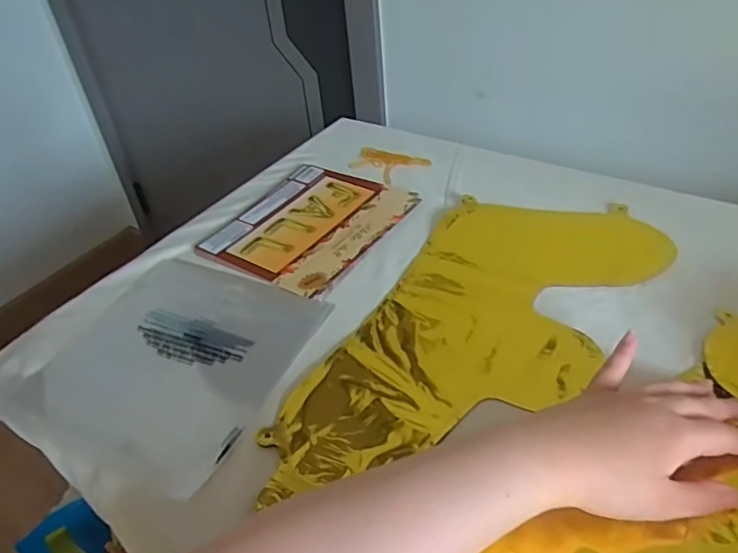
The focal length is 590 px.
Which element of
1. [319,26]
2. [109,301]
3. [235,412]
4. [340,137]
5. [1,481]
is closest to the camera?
[235,412]

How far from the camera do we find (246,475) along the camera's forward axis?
16.10 inches

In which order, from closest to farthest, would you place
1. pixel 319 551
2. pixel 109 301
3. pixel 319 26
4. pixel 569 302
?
pixel 319 551 → pixel 569 302 → pixel 109 301 → pixel 319 26

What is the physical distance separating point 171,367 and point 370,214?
26.9 centimetres

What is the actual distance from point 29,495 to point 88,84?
121.8cm

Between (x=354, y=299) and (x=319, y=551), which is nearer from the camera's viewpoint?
(x=319, y=551)

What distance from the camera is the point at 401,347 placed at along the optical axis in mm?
505

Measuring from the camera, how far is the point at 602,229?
1.932 feet

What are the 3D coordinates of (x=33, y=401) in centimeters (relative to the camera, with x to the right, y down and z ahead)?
(-27.1, 10.1, 46.8)

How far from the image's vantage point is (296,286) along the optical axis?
0.559 meters

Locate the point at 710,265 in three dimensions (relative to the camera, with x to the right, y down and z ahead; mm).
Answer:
(306, -10, 531)

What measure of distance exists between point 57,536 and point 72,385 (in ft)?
2.083

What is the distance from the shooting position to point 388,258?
0.586 meters

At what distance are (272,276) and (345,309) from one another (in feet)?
0.285

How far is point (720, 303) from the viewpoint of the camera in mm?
497

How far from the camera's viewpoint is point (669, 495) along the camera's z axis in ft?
1.132

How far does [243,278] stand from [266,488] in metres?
0.235

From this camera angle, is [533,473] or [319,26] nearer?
[533,473]

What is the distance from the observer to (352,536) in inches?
12.18

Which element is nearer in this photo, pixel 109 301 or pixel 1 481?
pixel 109 301

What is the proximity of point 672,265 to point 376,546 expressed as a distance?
1.286ft

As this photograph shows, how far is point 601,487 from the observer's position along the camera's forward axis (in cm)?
34.5

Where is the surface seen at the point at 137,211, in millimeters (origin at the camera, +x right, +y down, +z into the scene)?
(-820, -230, 2056)
